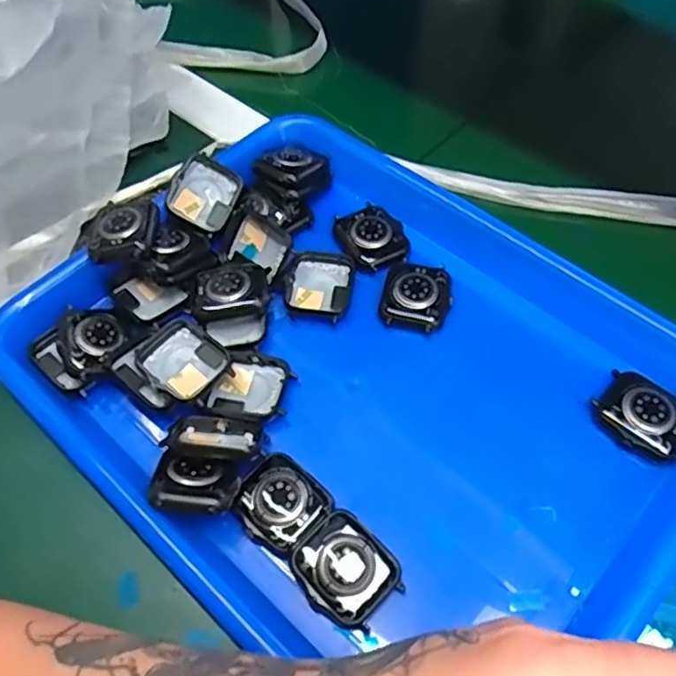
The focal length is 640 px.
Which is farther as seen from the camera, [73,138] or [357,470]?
[73,138]

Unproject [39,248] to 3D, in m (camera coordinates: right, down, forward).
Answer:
(-0.181, -0.054, 0.389)

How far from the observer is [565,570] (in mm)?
288

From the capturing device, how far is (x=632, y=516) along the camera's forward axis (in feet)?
0.98

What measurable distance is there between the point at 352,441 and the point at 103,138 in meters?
0.24

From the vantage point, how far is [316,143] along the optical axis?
1.395 feet

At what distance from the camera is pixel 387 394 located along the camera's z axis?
0.34m

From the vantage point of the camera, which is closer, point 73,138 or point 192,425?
point 192,425

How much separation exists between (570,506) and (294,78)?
1.244 feet

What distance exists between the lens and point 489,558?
29.3cm

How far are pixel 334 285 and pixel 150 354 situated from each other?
11.0 cm

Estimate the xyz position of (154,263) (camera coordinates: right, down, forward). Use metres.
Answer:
(-0.101, -0.041, 0.354)

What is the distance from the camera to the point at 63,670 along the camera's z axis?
0.20 m

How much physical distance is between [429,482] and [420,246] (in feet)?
0.47

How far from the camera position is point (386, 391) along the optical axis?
1.116 feet

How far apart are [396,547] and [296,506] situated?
50mm

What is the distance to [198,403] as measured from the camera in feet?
1.06

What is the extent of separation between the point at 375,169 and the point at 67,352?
0.732 feet

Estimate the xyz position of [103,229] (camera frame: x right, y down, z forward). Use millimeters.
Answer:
(-130, -60, 356)

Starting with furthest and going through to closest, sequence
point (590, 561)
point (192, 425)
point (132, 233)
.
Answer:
point (132, 233), point (192, 425), point (590, 561)

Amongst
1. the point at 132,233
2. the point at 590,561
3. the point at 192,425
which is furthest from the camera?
the point at 132,233

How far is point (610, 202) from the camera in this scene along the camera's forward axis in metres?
0.41

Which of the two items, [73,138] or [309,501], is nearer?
[309,501]
